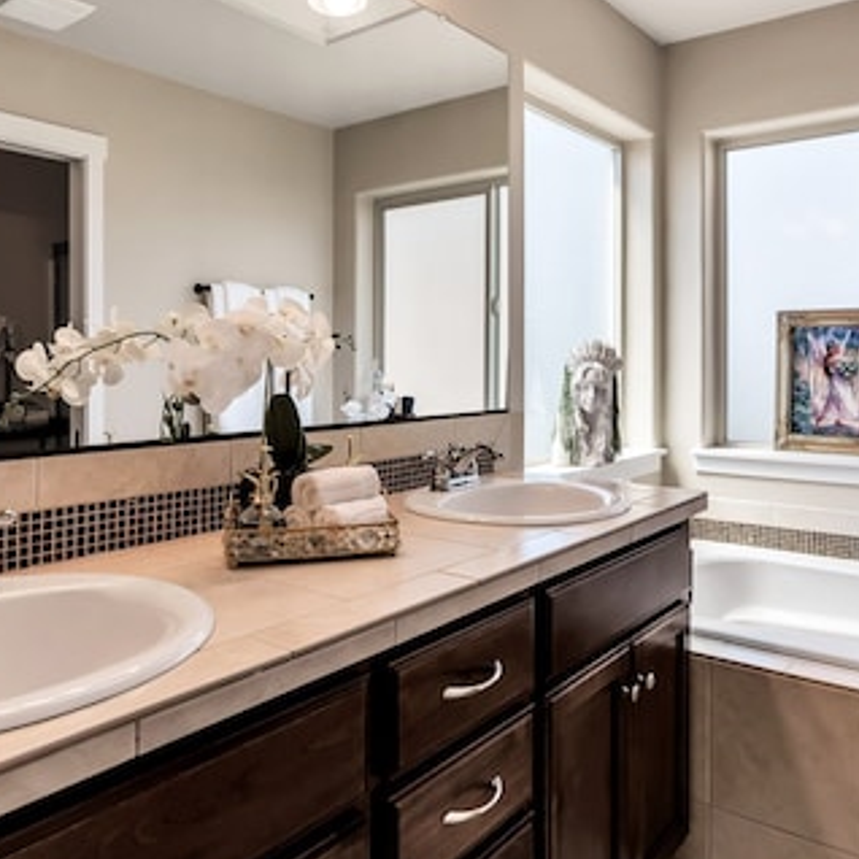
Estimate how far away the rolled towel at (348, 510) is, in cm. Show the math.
Opposite edges: (315, 521), (389, 507)
Actual span ≈ 12.1 cm
Apparent span = √((389 - 315)² + (521 - 507)²) = 75 px
Focal length ≈ 780 px
Depth = focal length × actual span / apparent span = 780 × 12.1 / 75 = 125.8 cm
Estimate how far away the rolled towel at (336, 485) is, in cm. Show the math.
Opposite edges: (291, 495), (379, 477)
Actual span ≈ 14.5 cm
Apparent span = √((379 - 291)² + (495 - 477)²) = 90 px
Depth = focal length × actual span / apparent span = 780 × 14.5 / 90 = 125.7 cm
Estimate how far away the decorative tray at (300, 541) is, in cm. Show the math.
Opposite edges: (223, 548), (399, 534)
Actual span ≈ 27.2 cm
Apparent span = √((399 - 223)² + (548 - 534)²) = 177 px
Depth = focal length × actual span / apparent span = 780 × 27.2 / 177 = 119.9 cm
